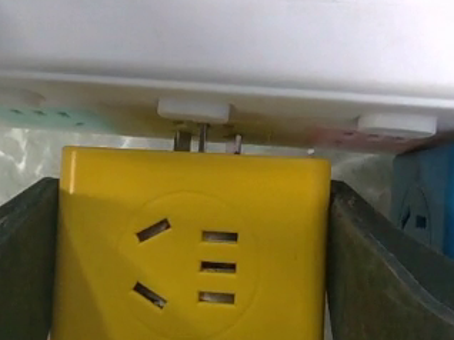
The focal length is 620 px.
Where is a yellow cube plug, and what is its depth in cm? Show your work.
Pixel: (186, 336)
Edges: (55, 283), (322, 300)
Span in the image = sqrt((322 - 55)^2 + (300 - 283)^2) = 268 px
Physical span: about 5.7 cm
Depth = focal length * physical span / span in the image = 620 * 5.7 / 268 = 13.2 cm
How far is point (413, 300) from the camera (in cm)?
7.9
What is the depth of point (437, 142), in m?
0.135
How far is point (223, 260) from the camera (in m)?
0.131
